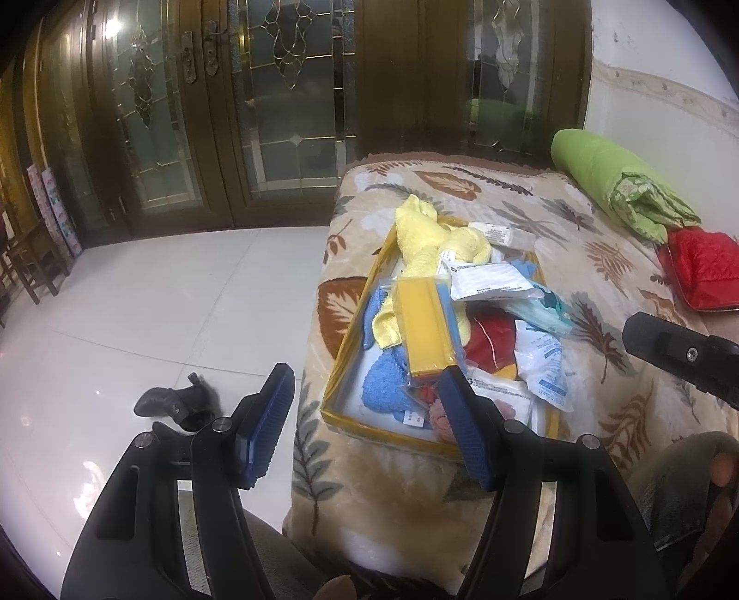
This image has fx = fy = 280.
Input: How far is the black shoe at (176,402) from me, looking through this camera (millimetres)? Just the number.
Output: 548
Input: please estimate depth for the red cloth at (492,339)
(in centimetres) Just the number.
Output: 22
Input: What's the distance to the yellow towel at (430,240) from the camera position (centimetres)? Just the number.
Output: 28
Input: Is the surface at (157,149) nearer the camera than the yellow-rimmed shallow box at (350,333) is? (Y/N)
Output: N.
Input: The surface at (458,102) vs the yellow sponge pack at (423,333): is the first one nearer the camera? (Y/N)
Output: N.
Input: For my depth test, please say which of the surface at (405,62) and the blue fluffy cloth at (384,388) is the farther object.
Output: surface at (405,62)
